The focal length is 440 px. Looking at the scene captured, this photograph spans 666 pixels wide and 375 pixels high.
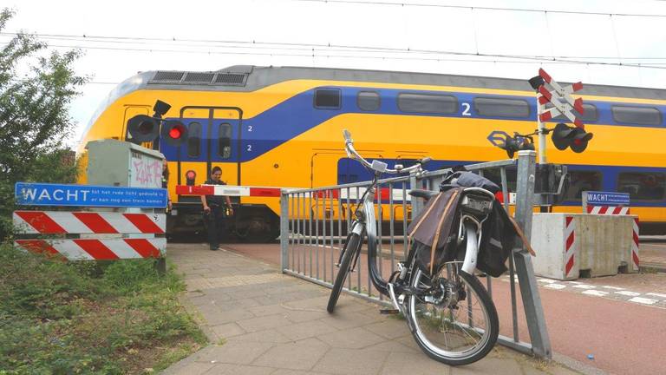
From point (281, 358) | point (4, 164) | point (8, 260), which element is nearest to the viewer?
point (281, 358)

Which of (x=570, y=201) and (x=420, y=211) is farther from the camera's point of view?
(x=570, y=201)

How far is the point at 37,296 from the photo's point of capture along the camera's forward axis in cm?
367

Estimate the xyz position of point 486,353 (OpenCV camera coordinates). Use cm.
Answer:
(86, 94, 246)

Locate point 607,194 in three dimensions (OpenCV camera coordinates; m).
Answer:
(5.75, 0.14, 9.14)

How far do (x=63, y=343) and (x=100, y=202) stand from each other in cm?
284

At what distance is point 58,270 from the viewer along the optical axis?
4371mm

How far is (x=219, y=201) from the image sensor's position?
8922 millimetres

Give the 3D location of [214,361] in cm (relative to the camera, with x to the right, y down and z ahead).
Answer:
(-75, 110, 276)

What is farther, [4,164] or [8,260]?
[4,164]

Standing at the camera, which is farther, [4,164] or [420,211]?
[4,164]

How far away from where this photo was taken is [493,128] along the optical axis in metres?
11.4

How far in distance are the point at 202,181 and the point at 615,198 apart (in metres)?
9.04

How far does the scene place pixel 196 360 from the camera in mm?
2787

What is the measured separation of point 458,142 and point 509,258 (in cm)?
860

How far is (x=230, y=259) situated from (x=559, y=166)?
5.75 m

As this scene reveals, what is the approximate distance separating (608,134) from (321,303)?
11.1 metres

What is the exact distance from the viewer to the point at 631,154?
11953 mm

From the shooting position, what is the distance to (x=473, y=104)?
37.2 ft

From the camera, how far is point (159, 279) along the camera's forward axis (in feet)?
16.9

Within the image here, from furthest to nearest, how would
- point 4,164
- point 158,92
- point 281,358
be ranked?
point 158,92, point 4,164, point 281,358

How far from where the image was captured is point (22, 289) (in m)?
3.72

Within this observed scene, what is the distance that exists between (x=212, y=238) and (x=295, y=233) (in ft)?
11.7
